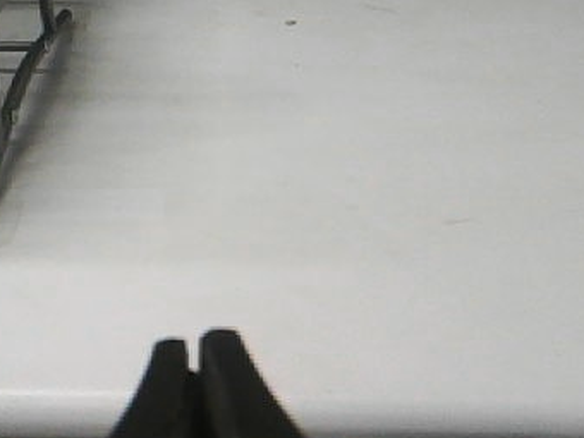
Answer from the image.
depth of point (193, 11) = 67 centimetres
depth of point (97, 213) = 44 centimetres
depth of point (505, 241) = 44 centimetres
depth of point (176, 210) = 45 centimetres
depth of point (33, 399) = 34 centimetres
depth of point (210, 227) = 44 centimetres
